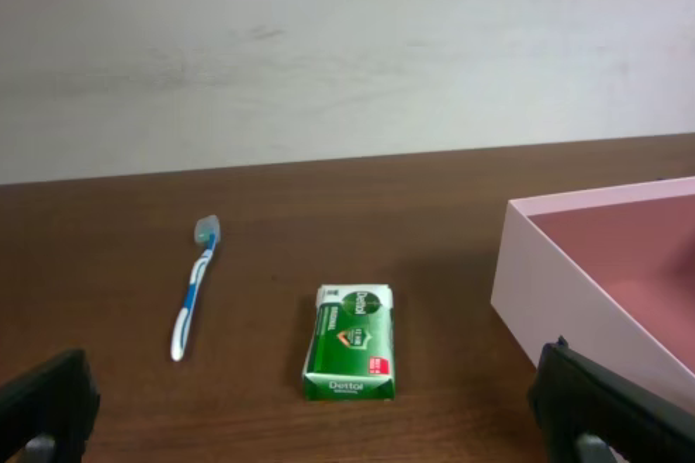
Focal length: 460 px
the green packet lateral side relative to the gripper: right
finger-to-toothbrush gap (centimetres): 39.3
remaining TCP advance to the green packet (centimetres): 14.0
